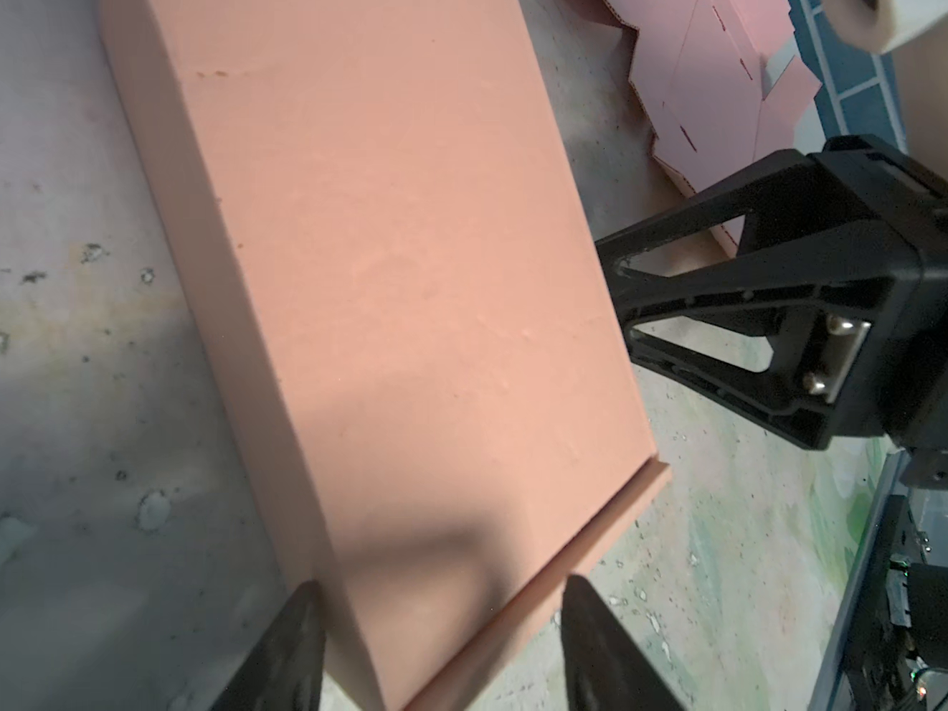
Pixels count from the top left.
1. How far above or below the gripper's pointing line does the brown cardboard box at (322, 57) sit in the in-hand camera?
up: 8.8cm
2. Forward gap along the gripper's pointing direction between gripper tips and the brown cardboard box?
5.2cm
3. Where does the brown cardboard box sit, left or right, with respect to the gripper?
left
